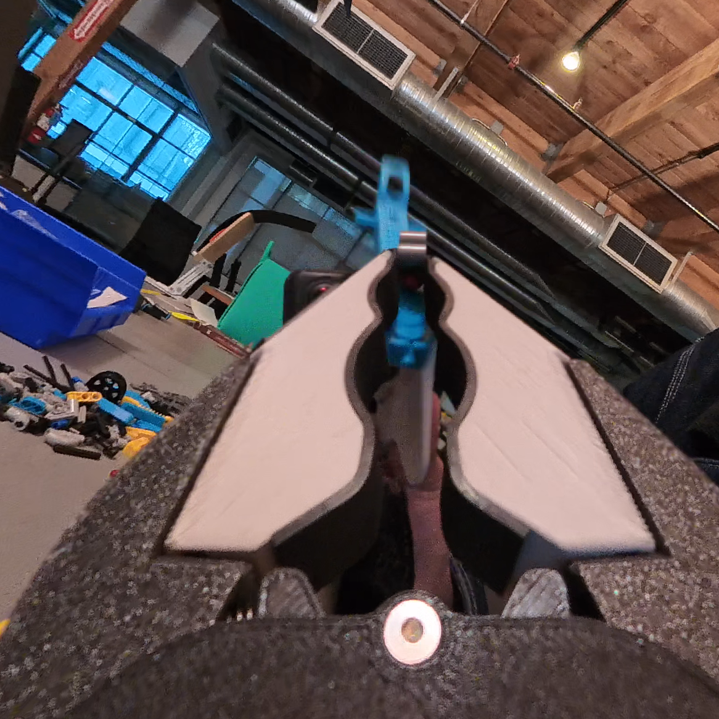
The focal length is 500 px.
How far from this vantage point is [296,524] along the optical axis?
0.228 ft

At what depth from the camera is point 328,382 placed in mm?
92

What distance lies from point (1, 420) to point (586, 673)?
1.346 ft

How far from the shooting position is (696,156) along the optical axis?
3.186 metres

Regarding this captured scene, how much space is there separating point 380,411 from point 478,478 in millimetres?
127

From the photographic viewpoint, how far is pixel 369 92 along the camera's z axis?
3633mm

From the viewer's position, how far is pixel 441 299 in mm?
118

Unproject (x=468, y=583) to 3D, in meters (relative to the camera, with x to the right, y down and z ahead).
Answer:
(0.064, 0.123, 0.285)

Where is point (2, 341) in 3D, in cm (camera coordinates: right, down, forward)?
(-31.8, -2.1, 49.9)

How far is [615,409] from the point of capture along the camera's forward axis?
81 millimetres

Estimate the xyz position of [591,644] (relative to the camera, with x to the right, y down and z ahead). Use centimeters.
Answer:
(2.4, 2.9, 5.1)

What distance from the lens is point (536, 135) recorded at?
4230 mm

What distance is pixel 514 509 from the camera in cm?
6.8

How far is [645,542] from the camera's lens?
0.205ft
